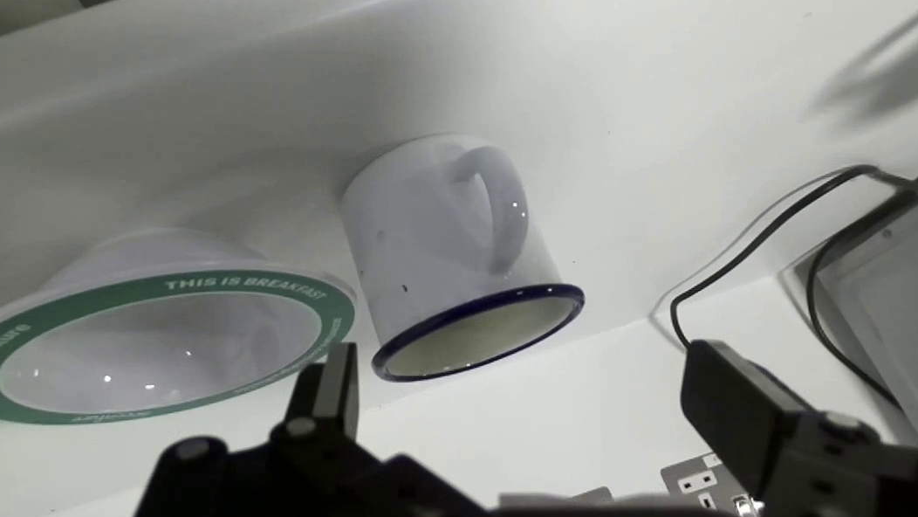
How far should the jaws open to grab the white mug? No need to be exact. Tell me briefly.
The white mug measures 7 centimeters across.
